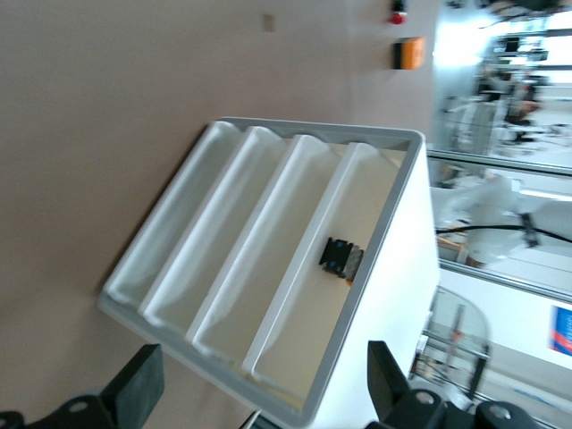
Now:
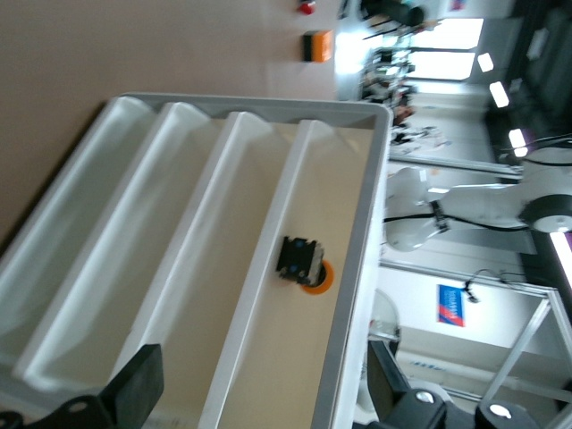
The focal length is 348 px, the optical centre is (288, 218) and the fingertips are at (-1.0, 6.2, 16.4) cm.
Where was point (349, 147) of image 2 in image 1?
[392, 165]
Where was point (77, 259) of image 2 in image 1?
[178, 242]
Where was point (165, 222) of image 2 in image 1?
[242, 219]
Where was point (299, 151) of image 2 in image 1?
[344, 169]
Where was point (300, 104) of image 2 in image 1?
[351, 129]
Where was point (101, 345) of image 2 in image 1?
[190, 304]
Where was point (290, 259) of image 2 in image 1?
[331, 256]
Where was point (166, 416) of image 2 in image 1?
[225, 358]
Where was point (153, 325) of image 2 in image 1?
[222, 293]
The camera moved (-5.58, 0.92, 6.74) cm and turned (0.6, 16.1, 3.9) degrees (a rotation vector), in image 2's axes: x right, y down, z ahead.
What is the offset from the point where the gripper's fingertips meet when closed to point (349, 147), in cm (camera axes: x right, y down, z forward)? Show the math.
Match in image 1: (392, 165)
Lens distortion: small
Without the rotation = (392, 165) rotated by (-0.6, -16.1, -3.9) degrees = (288, 167)
Parallax in x = 288 - 349 = -61 px
Pixels from centre = 288 - 288 = 0 px
Depth = (focal length · move right - pixels from centre · move ahead) / parallax = (348 · (-5.58) - 0 · 6.74) / (-61) = (-1941.84 - 0) / (-61) = -1941.84 / (-61) = 31.8 cm
Right of the camera = (x - centre x) · depth / focal length = (349 - 288) · 31.8 / 348 = 5.6 cm
Down from the camera = (y - centre y) · depth / focal length = (147 - 218) · 31.8 / 348 = -6.5 cm
Offset = (right, down, depth) - fingertips = (5.6, -6.5, 31.8) - (-1.0, 6.2, 16.4) = (6.6, -12.7, 15.4) cm
Would the fingertips close on that exact spot? no
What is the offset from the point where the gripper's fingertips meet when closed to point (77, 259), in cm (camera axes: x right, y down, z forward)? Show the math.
Match in image 1: (178, 242)
Lens distortion: small, but the parallax is too slight for a reliable depth
Depth ≈ 26.6 cm
Right of the camera ≈ -16.4 cm
Down from the camera ≈ 3.2 cm
Offset = (right, down, depth) - fingertips = (-16.4, 3.2, 26.6) - (-1.0, 6.2, 16.4) = (-15.4, -3.0, 10.2) cm
Would the fingertips close on that exact spot? no
